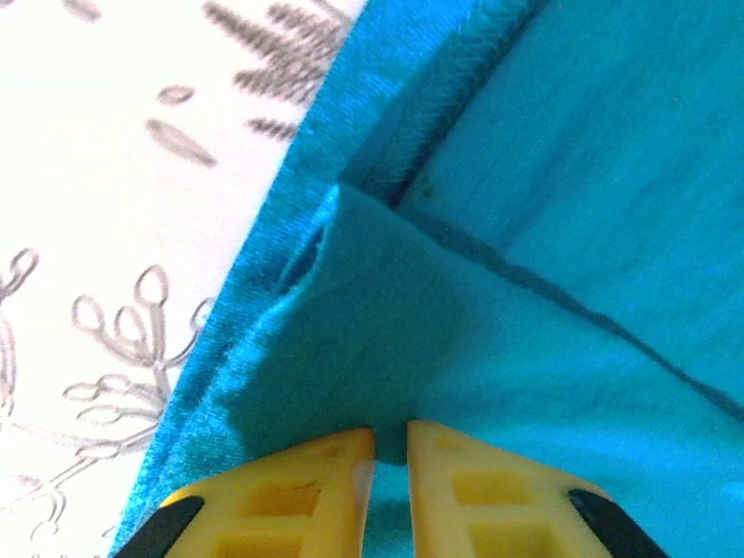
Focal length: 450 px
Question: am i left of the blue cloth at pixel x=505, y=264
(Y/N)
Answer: Y

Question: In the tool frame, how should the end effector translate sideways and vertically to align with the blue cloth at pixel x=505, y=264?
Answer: It's 0.023m to the right and 0.037m up in the gripper's frame.

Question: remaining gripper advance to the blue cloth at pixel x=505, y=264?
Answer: 0.009m ahead.

